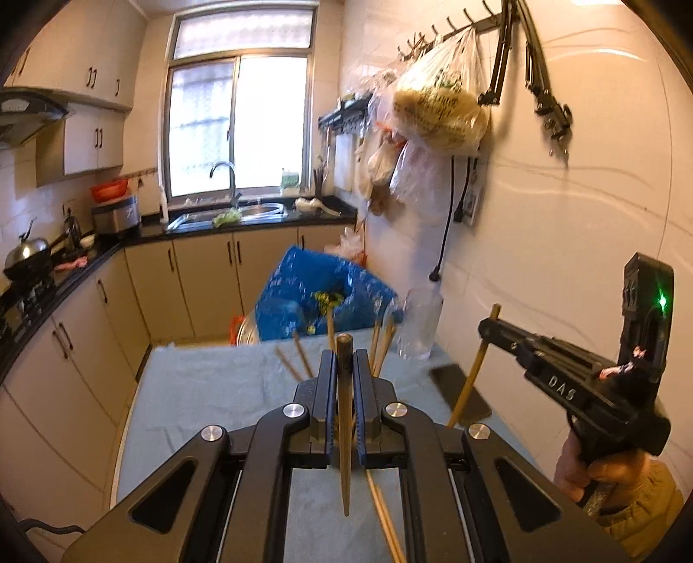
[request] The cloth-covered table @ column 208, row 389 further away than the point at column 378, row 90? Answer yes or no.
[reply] no
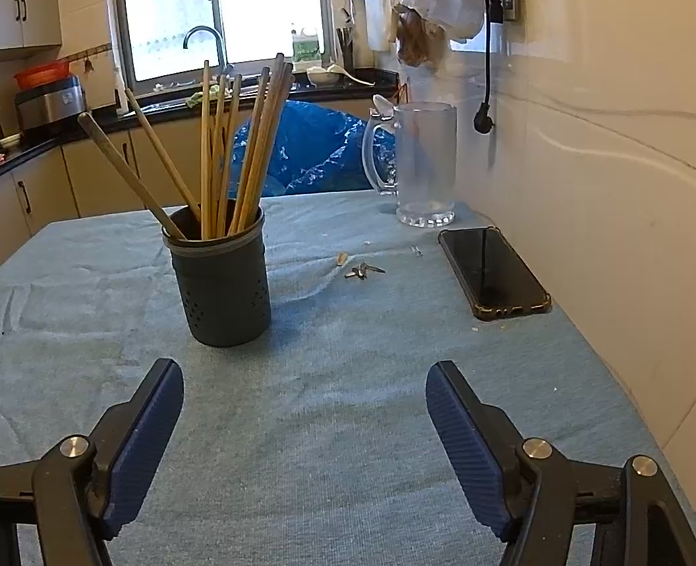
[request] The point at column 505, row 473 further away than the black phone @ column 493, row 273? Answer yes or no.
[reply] no
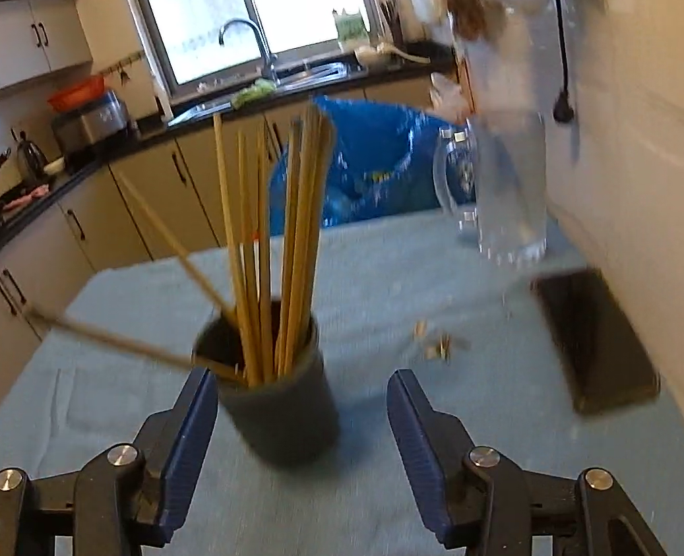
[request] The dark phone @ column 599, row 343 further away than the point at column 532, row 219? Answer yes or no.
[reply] no
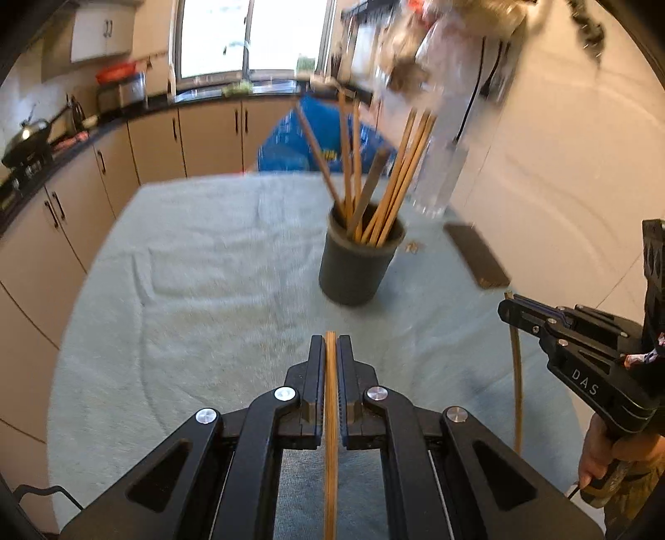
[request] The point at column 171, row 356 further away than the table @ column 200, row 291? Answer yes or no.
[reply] no
